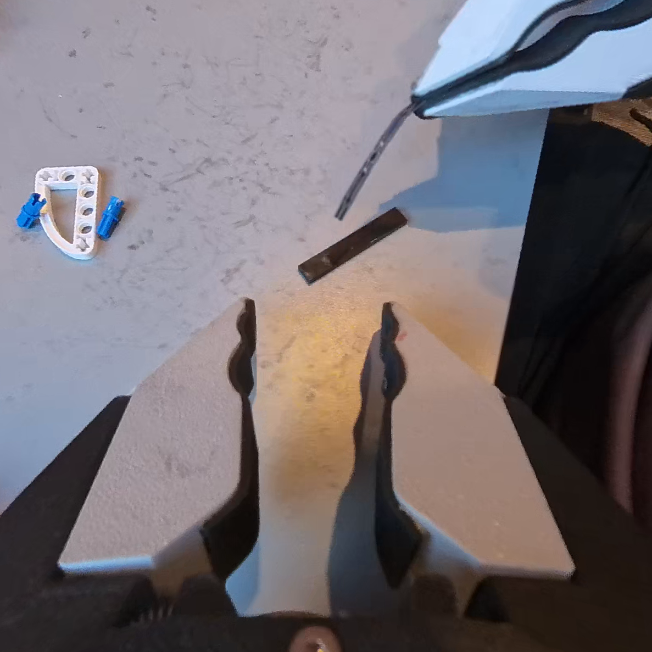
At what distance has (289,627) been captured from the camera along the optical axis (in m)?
0.05

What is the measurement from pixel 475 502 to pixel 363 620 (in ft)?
0.09

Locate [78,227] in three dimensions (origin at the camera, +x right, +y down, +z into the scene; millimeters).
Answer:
(-94, -36, 168)

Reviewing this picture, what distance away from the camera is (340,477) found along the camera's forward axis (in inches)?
5.77

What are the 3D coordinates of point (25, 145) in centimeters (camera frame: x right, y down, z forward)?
(-12.3, -7.3, 18.3)

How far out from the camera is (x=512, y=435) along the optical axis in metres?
0.08

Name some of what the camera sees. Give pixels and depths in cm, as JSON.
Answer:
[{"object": "white curved beam", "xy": [75, 210], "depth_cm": 17.1}, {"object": "flat black plate", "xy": [352, 246], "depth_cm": 17.6}, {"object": "grey table", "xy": [192, 76], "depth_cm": 20.2}, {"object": "strip", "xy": [369, 166], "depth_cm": 19.2}]

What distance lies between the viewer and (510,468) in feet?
0.25

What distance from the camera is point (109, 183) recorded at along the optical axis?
0.18 m

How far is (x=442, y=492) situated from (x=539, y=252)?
0.825 ft

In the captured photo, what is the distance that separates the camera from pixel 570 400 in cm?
23.0

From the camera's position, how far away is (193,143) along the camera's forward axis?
190mm

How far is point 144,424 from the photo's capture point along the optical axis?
84mm
